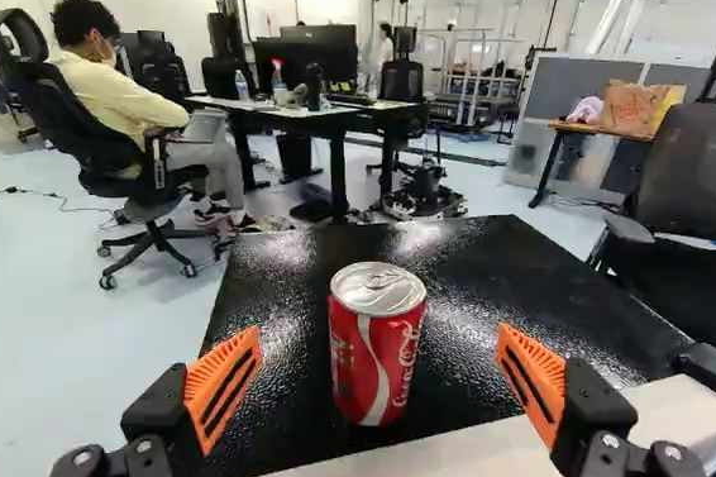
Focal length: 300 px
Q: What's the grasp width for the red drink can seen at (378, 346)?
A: 2.1 inches.
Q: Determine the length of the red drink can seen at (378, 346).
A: 4.4 inches.
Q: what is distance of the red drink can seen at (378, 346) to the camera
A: 6.7 inches.
